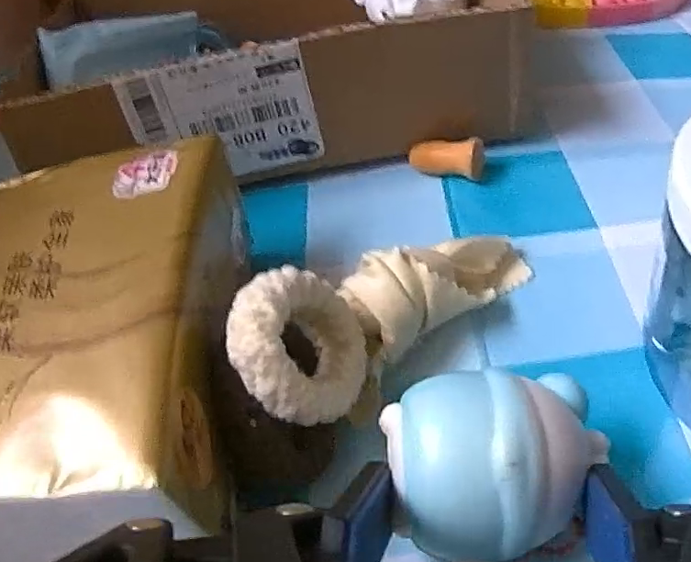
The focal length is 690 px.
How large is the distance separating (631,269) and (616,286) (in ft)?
0.036

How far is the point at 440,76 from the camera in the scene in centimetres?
26.2

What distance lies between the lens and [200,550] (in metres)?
0.097

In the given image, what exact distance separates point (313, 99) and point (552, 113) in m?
0.117

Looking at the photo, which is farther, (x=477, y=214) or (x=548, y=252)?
(x=477, y=214)

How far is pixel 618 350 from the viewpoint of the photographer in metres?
0.204

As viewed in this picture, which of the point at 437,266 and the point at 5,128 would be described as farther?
the point at 5,128

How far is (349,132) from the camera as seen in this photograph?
27.8 cm

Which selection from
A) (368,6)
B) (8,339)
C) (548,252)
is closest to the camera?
(8,339)

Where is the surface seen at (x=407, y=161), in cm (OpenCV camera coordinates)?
(2.6, -5.2, 29.3)

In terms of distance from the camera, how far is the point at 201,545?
9.9 cm

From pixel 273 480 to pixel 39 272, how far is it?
8.9cm

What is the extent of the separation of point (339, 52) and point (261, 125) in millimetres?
44

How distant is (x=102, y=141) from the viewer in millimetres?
268

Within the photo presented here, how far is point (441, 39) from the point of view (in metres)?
0.250

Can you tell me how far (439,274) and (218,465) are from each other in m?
0.088

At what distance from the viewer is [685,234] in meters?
0.151

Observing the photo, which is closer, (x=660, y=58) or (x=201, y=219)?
(x=201, y=219)

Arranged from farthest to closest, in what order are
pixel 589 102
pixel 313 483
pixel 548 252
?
pixel 589 102
pixel 548 252
pixel 313 483

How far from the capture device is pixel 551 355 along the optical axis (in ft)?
0.680

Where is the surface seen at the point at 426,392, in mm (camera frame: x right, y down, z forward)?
(17, 24, 144)

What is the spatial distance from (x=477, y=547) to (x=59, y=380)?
10.4 centimetres

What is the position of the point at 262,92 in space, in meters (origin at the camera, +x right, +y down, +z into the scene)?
(-0.034, -0.073, 0.260)
